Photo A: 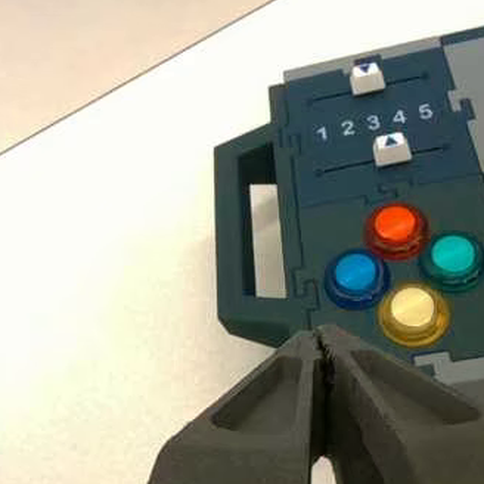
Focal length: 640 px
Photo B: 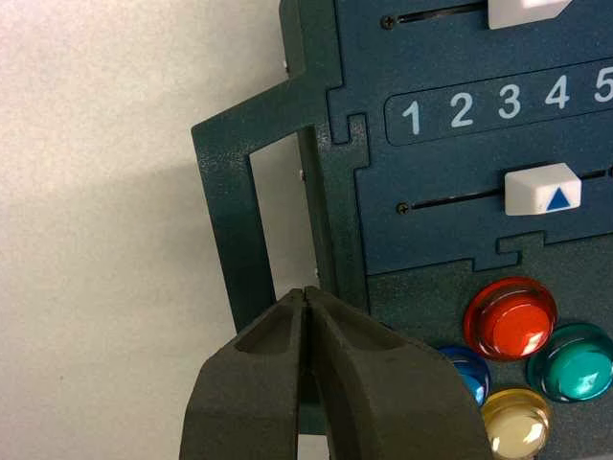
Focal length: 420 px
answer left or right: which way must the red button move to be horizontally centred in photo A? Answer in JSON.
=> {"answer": "left"}
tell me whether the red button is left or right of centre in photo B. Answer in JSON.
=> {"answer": "right"}
